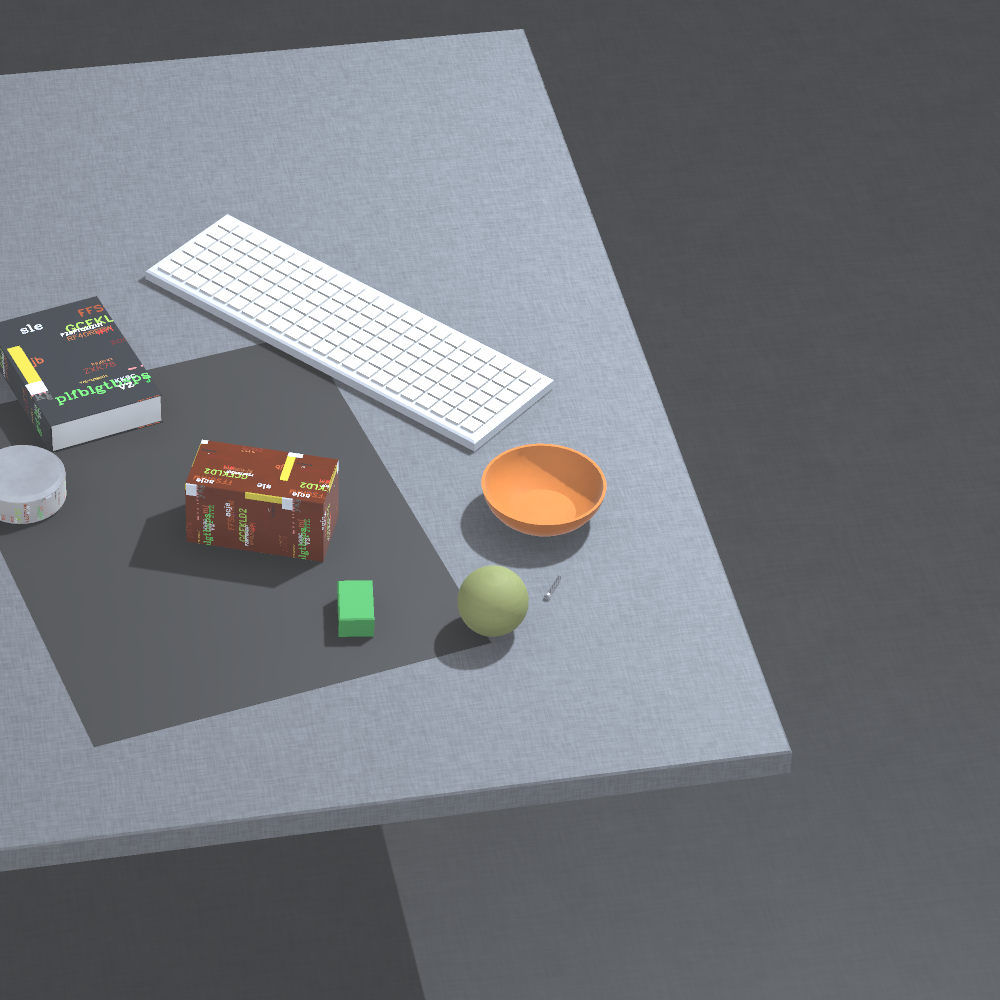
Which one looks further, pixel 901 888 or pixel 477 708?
pixel 901 888

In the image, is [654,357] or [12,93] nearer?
[12,93]

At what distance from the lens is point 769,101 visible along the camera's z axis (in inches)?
215.35

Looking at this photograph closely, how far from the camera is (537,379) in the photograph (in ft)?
12.609

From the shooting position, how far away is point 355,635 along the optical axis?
356.9cm

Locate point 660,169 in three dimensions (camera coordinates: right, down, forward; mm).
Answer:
(224, -462, 5336)

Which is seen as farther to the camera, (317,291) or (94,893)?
(94,893)

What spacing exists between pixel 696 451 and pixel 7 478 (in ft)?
4.607

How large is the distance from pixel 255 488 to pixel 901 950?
1.052 metres

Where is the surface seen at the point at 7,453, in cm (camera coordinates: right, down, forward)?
(-47.8, -4.5, 370.1)

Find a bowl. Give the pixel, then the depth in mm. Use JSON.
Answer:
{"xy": [543, 489], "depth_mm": 3735}

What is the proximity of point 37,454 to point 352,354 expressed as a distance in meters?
0.358

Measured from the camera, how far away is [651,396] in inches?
151.80

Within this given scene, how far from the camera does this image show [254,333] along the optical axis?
12.805 feet

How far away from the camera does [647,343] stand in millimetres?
5039

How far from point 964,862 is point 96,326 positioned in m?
1.207

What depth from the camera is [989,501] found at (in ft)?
15.813

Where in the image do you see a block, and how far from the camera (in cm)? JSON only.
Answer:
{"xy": [355, 608], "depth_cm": 356.7}

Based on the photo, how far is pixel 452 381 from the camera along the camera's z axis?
3836 millimetres
